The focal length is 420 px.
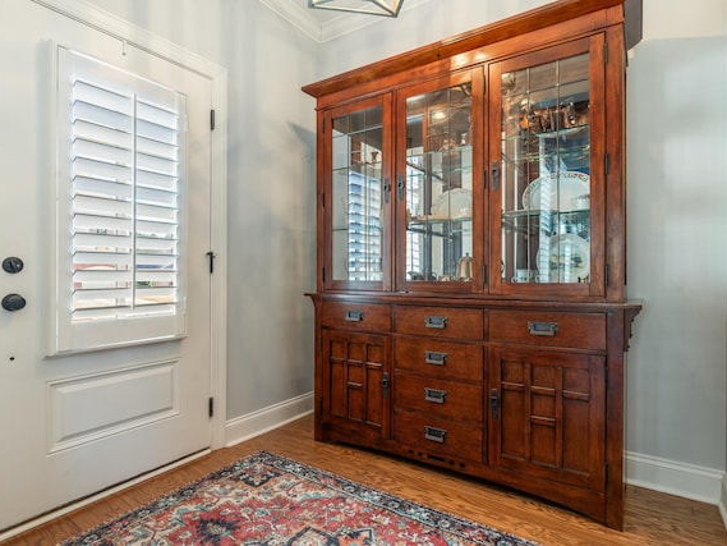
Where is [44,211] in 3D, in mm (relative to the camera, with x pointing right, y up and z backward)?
(-1397, 269, -1860)

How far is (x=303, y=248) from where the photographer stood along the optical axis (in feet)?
10.7

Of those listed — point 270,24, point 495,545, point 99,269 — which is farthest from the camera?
point 270,24

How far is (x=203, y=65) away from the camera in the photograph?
250 centimetres

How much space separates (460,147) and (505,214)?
46 centimetres

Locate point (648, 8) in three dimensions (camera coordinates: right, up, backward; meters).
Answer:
(1.46, 1.35, -2.10)

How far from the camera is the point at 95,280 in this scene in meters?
2.00

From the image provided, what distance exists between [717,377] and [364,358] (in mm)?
1773

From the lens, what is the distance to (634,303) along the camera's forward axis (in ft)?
6.06

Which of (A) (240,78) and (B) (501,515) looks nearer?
(B) (501,515)

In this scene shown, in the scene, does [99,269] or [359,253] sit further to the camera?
[359,253]

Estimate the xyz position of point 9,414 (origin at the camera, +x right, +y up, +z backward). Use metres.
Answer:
(-1.47, -0.59, -1.77)

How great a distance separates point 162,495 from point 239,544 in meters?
0.61

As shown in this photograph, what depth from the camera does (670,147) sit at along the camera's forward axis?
206 centimetres

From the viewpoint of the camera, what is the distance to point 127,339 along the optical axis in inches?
83.2

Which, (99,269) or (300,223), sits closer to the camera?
(99,269)

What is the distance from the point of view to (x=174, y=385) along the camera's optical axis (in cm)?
239

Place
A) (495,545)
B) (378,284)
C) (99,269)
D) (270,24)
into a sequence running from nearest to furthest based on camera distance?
1. (495,545)
2. (99,269)
3. (378,284)
4. (270,24)

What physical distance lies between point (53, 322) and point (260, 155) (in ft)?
5.18

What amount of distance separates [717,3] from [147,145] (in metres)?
2.89

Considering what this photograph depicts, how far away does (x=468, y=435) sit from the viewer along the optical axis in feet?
6.92

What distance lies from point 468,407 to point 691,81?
1954mm

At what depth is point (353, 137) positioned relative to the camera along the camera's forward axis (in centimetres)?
259
